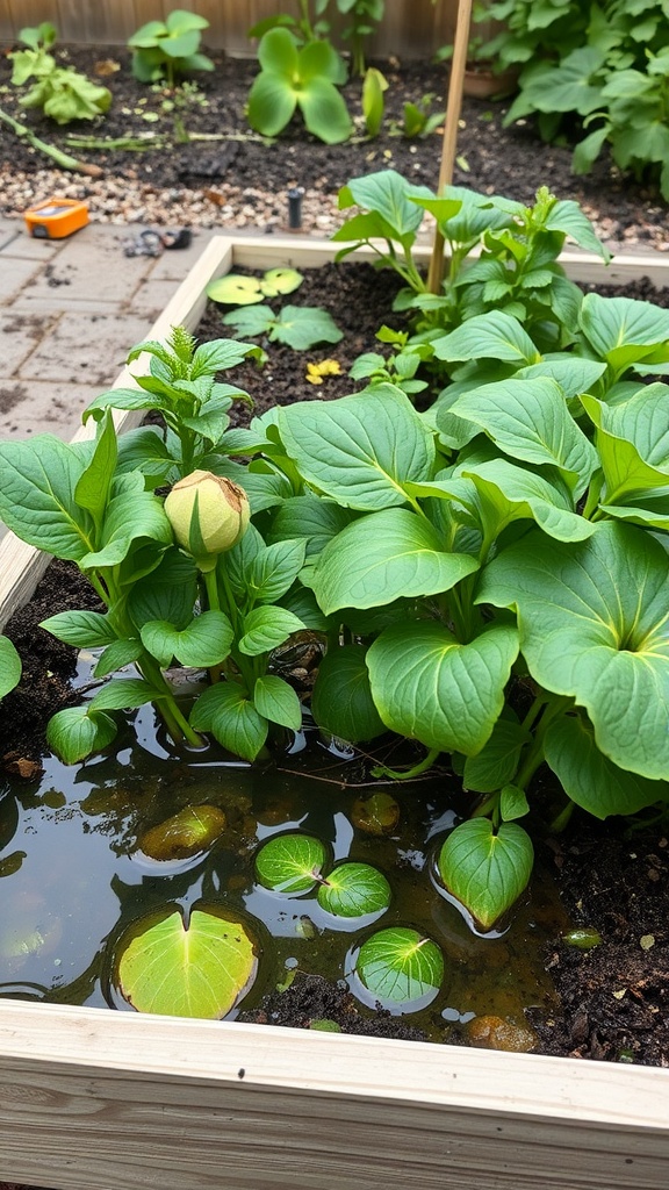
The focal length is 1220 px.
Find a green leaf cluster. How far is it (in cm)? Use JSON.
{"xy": [54, 80], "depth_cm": 244.9}
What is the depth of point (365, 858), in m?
1.141
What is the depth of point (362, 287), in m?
1.804
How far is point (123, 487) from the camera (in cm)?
111.6
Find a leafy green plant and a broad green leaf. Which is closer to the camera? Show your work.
Leafy green plant: pixel (286, 325), depth ≈ 168.4 cm
Broad green leaf: pixel (386, 563), depth ≈ 104.0 cm
Depths: 104.0 < 168.4
Closer to the camera: broad green leaf
